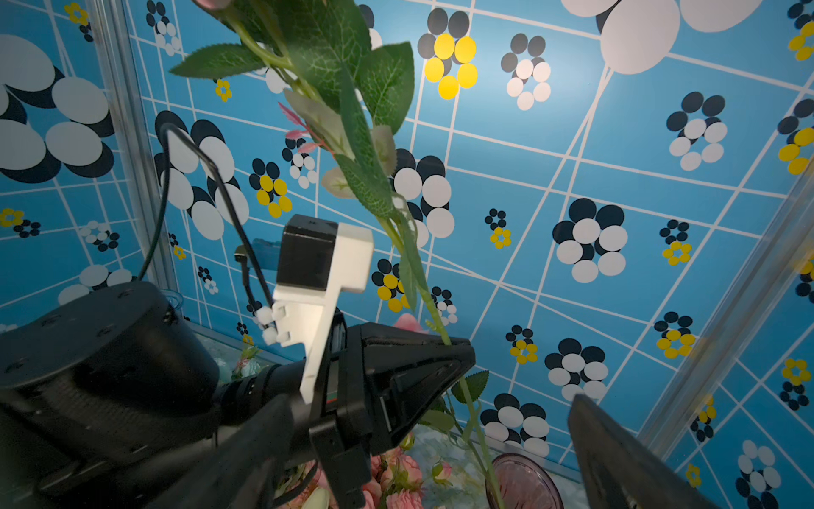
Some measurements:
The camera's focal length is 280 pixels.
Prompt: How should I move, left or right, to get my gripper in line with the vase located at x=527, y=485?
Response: right

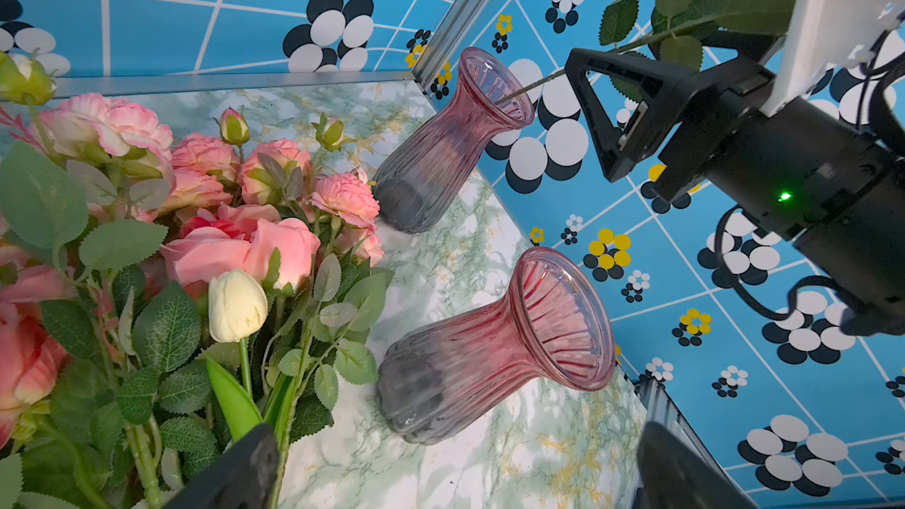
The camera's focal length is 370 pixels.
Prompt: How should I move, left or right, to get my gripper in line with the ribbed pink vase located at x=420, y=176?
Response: left

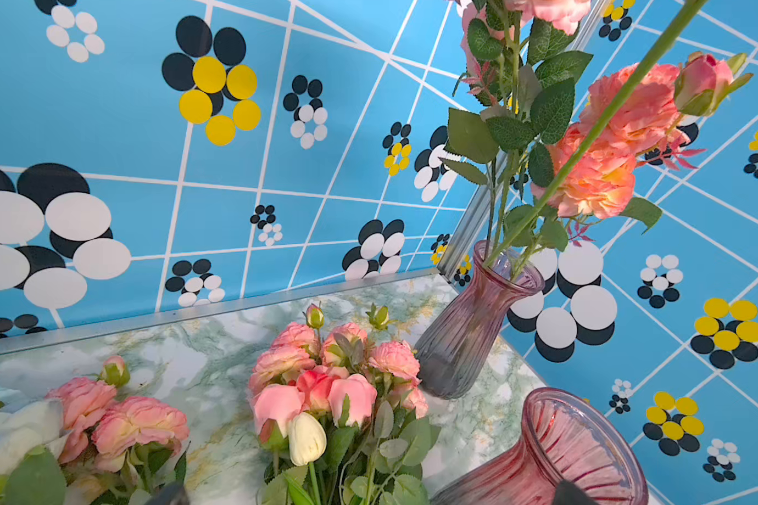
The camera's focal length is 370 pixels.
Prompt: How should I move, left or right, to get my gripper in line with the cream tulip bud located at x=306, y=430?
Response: left

